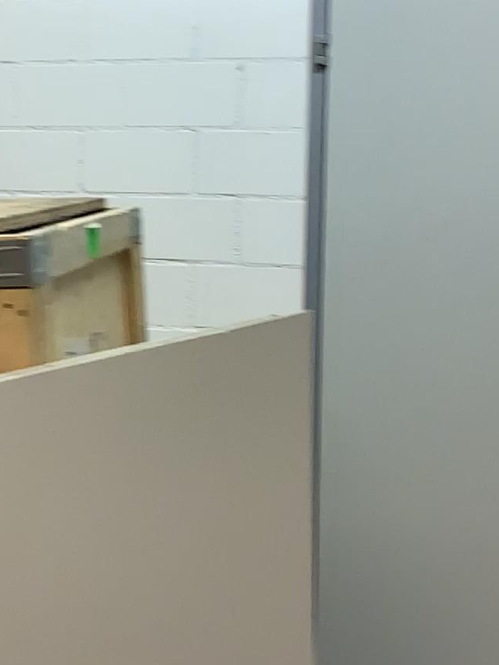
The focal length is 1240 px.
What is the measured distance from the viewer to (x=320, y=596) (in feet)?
8.99

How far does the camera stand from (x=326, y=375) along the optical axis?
8.75 feet

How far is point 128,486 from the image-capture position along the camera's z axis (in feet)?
4.10

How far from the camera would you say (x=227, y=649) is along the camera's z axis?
1430 mm

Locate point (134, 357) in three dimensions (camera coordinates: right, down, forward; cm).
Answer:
(-11, 3, 123)

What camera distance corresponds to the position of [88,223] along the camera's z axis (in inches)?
54.2

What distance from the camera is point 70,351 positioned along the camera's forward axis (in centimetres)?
129

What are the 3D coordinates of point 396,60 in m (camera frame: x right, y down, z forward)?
(0.30, -0.56, 2.56)

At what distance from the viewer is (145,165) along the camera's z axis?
2.70 meters

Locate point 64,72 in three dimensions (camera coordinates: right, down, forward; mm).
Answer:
(-412, -581, 2715)

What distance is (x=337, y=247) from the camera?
263 cm

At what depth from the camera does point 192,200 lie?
2.70 m
